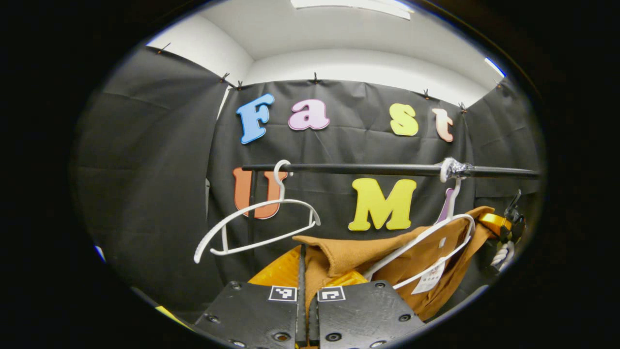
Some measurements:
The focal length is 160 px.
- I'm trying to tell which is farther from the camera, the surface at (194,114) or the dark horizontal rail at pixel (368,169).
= surface at (194,114)
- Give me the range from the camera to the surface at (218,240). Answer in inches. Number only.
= 28.4
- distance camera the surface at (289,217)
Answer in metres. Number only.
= 0.723
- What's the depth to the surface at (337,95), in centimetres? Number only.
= 76.1
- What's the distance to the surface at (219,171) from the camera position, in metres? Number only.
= 0.757
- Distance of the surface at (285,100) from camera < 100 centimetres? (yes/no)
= yes
